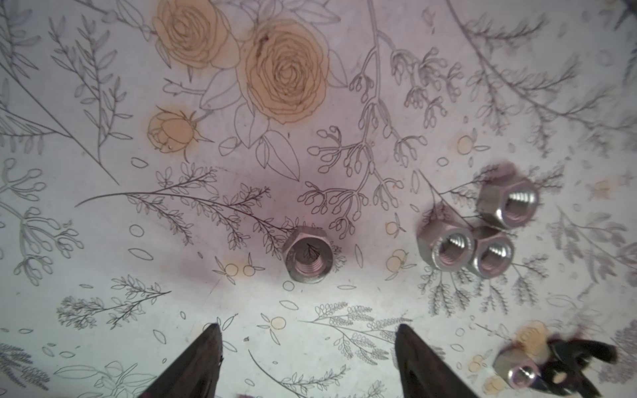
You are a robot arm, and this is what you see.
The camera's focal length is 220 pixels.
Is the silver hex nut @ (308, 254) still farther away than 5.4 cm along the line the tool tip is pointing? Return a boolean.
False
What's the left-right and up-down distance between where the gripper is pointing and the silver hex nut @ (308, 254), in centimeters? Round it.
Right: 0 cm, up: 2 cm.
